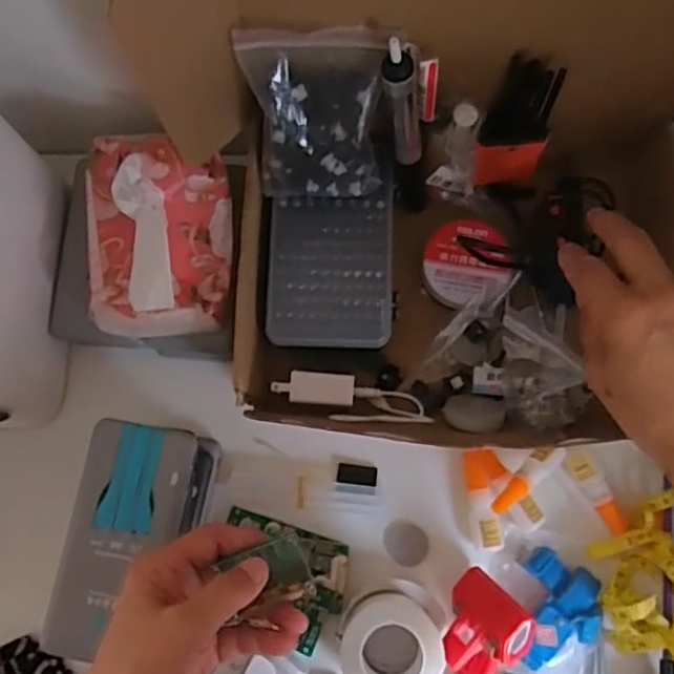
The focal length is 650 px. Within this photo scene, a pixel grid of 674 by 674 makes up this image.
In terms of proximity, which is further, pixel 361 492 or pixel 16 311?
pixel 361 492

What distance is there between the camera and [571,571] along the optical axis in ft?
1.52

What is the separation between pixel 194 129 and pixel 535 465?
0.33 m

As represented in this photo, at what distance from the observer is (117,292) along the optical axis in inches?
17.52

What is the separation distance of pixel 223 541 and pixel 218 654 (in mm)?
62

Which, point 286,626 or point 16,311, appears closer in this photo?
point 286,626

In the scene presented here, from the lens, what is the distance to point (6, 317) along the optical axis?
428 mm

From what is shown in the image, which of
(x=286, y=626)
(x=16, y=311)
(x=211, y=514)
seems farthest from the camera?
(x=211, y=514)

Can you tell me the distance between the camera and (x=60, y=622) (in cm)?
39.3

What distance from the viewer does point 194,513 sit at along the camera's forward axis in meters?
0.47

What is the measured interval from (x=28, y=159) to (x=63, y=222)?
2.17 inches

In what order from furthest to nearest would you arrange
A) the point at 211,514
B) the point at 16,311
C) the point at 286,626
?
the point at 211,514, the point at 16,311, the point at 286,626

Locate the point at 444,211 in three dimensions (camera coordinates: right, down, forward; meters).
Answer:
(0.088, -0.103, 0.532)

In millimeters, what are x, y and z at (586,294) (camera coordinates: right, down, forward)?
(130, -22, 338)

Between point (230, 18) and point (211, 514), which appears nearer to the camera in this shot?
point (230, 18)

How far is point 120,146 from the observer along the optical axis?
45.1 cm

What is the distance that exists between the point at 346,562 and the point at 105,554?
0.17 metres

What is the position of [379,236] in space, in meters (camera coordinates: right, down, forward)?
(0.032, -0.075, 0.482)

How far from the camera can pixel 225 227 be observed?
1.528 ft

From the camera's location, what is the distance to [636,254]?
0.33 metres

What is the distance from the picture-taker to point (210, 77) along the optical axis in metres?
0.39

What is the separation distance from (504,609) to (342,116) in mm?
338

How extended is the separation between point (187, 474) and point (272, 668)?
15.4 centimetres
